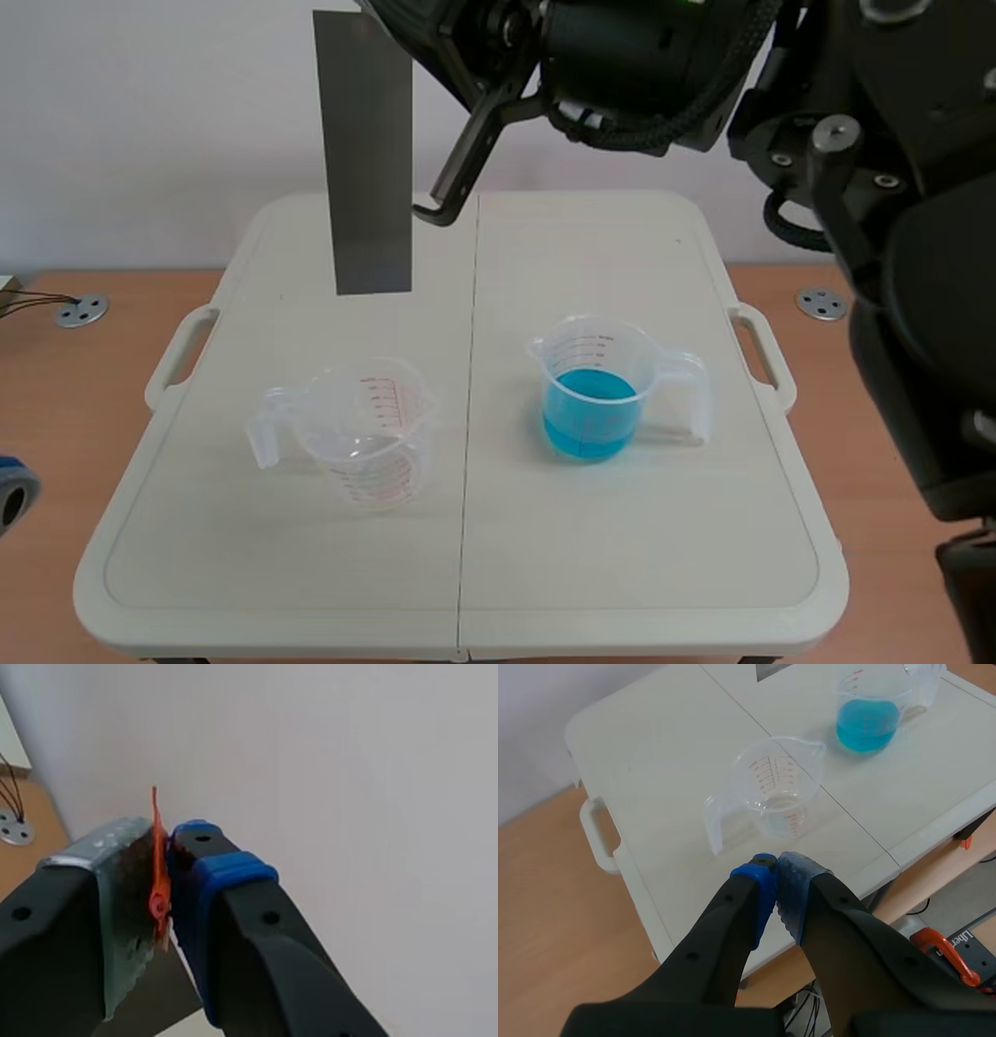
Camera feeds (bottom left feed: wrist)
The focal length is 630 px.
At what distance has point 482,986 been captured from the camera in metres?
0.596

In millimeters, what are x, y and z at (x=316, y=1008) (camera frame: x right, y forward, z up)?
(7, 71, -18)

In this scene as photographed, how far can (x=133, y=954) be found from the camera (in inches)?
4.82

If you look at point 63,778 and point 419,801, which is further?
point 63,778

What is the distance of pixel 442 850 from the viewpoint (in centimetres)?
62.5

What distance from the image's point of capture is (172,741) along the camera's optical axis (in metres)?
0.875

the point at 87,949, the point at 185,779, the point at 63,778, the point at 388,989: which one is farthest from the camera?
the point at 63,778

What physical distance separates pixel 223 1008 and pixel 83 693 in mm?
993

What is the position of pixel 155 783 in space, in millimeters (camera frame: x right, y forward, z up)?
(-134, 894, 97)

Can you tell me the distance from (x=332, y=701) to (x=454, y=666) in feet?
0.465

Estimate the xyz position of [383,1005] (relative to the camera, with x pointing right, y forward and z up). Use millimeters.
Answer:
(138, 658, -160)

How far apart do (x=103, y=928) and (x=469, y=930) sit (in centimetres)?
55.6

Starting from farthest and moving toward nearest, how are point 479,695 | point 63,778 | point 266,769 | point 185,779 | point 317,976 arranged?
point 63,778 > point 185,779 > point 266,769 > point 479,695 > point 317,976

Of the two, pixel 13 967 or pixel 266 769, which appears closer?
pixel 13 967

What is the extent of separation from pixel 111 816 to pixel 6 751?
25.0cm

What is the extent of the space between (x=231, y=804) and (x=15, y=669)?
616 millimetres

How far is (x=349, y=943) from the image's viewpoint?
27.02 inches

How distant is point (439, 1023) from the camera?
2.035 feet

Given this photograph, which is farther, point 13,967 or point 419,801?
point 419,801

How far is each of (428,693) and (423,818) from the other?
128 mm

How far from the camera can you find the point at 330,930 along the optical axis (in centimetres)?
70.4

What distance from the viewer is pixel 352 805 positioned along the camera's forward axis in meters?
0.691

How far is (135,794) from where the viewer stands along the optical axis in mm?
920
